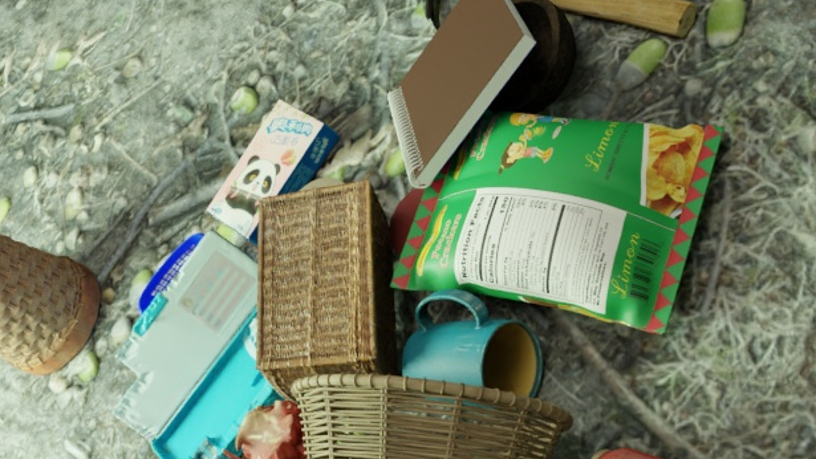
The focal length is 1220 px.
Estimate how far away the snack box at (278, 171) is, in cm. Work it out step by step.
Edge pixels: (311, 115), (231, 228)
Real size ≈ 15.4 cm
Size in the image = √((311 − 231)² + (228 − 115)²) = 138 px
Depth = focal length × real size ÷ size in the image = 1220 × 15.4 ÷ 138 = 136.1 cm
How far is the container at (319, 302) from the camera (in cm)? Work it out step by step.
Edge pixels: (291, 192), (291, 397)
Real size ≈ 19.4 cm
Size in the image = 397 − 192 = 205 px
Depth = focal length × real size ÷ size in the image = 1220 × 19.4 ÷ 205 = 115.5 cm
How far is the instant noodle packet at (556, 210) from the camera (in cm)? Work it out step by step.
Edge pixels: (417, 191), (693, 237)
Real size ≈ 24.6 cm
Size in the image = √((693 − 417)² + (237 − 191)²) = 280 px
Depth = focal length × real size ÷ size in the image = 1220 × 24.6 ÷ 280 = 107.2 cm
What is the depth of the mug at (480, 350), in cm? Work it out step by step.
Edge pixels: (405, 343), (543, 366)
Real size ≈ 12.3 cm
Size in the image = √((543 − 405)² + (366 − 343)²) = 140 px
Depth = focal length × real size ÷ size in the image = 1220 × 12.3 ÷ 140 = 107.2 cm
